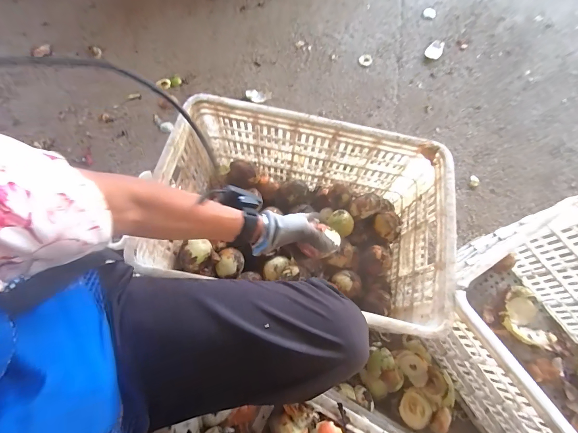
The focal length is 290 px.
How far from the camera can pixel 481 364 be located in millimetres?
498

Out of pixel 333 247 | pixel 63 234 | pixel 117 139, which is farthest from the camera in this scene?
pixel 117 139

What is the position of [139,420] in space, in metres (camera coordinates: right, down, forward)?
(-0.172, 0.235, 0.338)

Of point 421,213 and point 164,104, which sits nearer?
point 421,213

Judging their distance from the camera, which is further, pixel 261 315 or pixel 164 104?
pixel 164 104

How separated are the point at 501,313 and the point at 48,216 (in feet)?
2.751

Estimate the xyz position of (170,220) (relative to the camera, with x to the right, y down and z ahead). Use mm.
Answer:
(-152, 5, 380)

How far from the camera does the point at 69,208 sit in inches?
9.51

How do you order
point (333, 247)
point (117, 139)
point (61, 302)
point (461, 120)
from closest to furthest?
point (61, 302)
point (333, 247)
point (117, 139)
point (461, 120)

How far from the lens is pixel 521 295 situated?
687 mm

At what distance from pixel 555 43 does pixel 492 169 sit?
527mm

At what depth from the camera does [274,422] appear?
1.199 feet

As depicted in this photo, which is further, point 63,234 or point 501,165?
point 501,165

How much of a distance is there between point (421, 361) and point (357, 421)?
301 mm

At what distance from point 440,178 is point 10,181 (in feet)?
1.894

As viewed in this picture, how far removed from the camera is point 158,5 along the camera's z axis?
2.531 feet

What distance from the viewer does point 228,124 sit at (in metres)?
0.587

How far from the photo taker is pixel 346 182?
709 millimetres

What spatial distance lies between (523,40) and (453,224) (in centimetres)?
89.6

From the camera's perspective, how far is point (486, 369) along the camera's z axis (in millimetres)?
491

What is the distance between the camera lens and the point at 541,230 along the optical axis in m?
0.611

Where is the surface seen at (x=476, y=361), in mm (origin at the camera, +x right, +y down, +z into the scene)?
(319, 246, 500)

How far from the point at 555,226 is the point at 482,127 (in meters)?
0.397
